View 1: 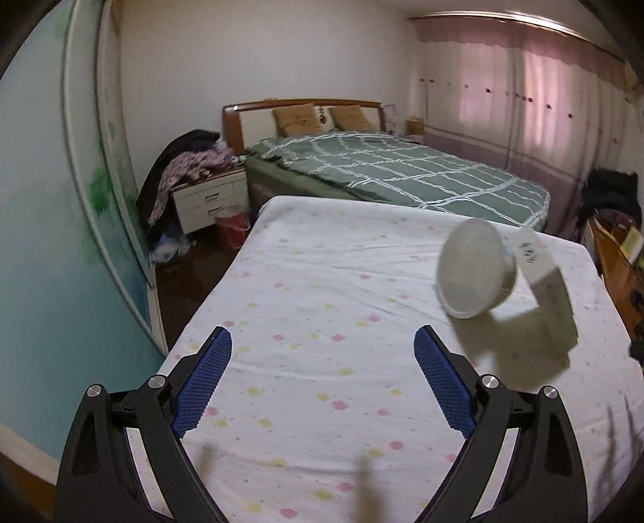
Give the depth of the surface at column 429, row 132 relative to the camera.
2.78 metres

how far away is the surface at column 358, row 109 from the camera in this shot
2.34 metres

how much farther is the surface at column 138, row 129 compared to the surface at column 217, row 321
1.16 metres

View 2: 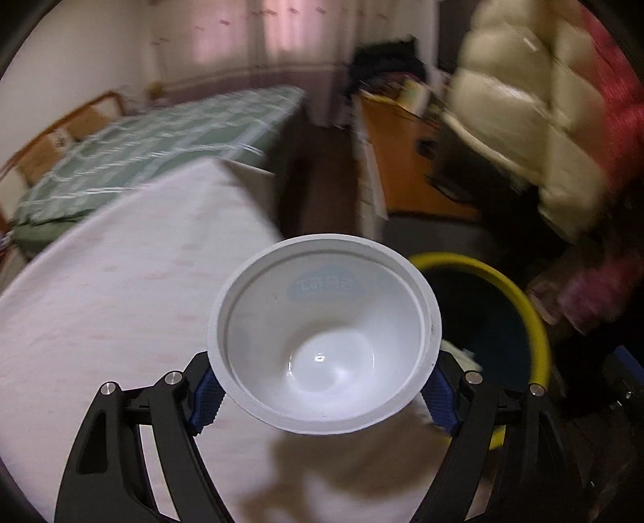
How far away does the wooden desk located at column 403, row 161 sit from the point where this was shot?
0.74 metres

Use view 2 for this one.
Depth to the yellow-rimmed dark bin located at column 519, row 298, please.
0.24 metres

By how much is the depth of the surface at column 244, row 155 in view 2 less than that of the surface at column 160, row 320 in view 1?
0.37 metres

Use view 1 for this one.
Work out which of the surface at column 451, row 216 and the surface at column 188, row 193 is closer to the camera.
the surface at column 451, row 216

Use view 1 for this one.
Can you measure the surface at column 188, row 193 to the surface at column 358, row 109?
2.00 metres

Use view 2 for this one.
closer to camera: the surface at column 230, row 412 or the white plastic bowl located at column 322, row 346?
the white plastic bowl located at column 322, row 346

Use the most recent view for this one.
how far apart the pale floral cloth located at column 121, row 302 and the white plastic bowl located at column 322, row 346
0.21 metres

